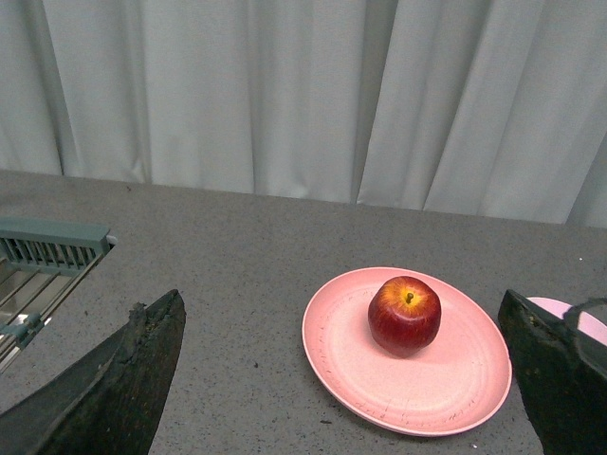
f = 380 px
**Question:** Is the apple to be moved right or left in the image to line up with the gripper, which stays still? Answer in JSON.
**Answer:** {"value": "left"}

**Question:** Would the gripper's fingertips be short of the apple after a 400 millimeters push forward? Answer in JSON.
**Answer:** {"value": false}

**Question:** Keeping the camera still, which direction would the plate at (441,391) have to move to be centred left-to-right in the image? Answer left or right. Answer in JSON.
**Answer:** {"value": "left"}

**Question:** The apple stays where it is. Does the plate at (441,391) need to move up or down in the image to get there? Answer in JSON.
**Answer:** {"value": "up"}

